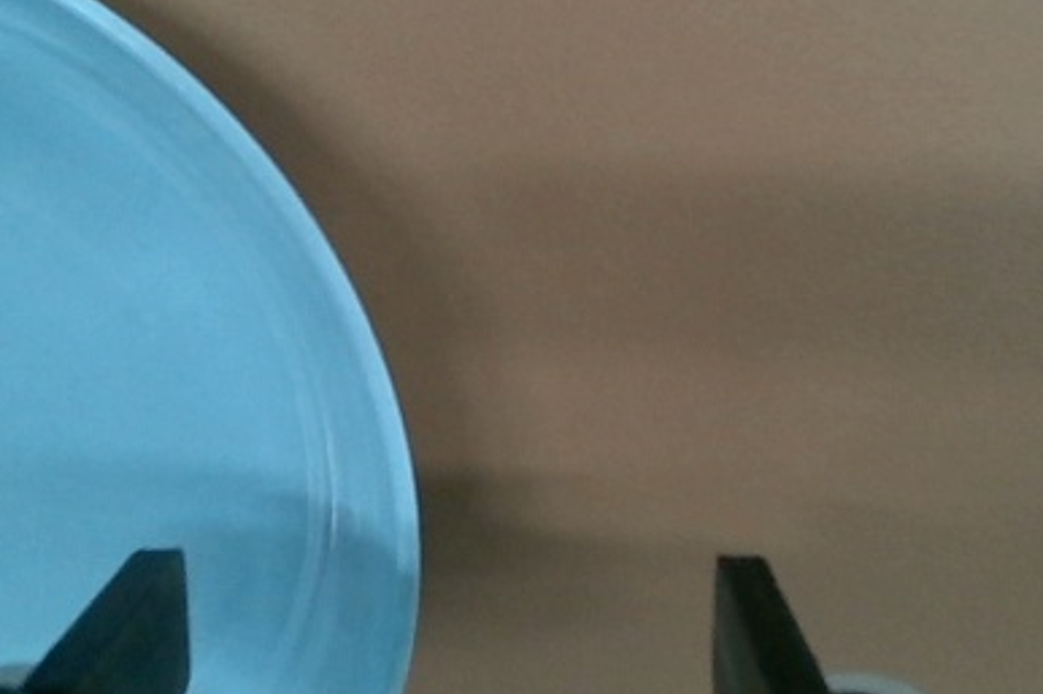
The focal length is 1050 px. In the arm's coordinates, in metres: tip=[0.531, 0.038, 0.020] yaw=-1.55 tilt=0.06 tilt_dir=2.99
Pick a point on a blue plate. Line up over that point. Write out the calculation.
Blue plate: at (9, 328)
Going straight down, the gripper lands at: (468, 520)
Offset right in the image ≈ -0.078 m
Offset up in the image ≈ 0.039 m
Image right, in the arm's axes = (cos(yaw), sin(yaw)) = (cos(-1.55), sin(-1.55)) = (0.021, -1.000)
Image up, in the arm's axes = (-sin(yaw), cos(yaw)) = (1.000, 0.021)
Move = offset right × image right + offset up × image up = -0.078 × (0.021, -1.000) + 0.039 × (1.000, 0.021) = (0.037, 0.079) m
Target = tip + move = (0.531, 0.038) + (0.037, 0.079) = (0.568, 0.117) m
Length of the move = √(0.037² + 0.079²) = 0.087 m
Lined up before the move (within 0.02 m)? 0.087 ≥ 0.02, so no
